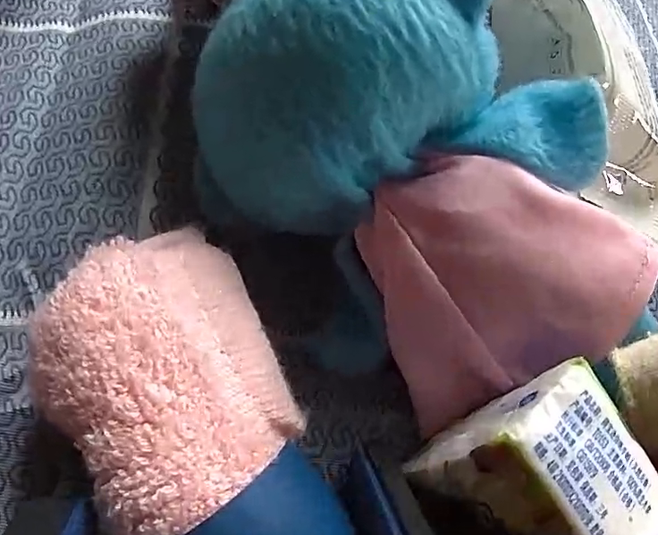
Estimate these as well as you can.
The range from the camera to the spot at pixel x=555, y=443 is 8.2 centimeters.
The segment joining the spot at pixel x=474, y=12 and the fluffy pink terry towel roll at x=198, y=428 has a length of 9.4 centimeters.
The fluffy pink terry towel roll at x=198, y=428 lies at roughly 8.6 centimeters from the camera.
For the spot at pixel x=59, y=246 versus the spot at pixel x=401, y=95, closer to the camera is the spot at pixel x=401, y=95.
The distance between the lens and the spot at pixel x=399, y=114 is 10.1 centimeters.
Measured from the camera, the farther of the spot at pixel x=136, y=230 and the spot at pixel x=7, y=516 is the spot at pixel x=136, y=230.
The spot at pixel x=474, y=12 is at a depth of 10.0 centimeters.
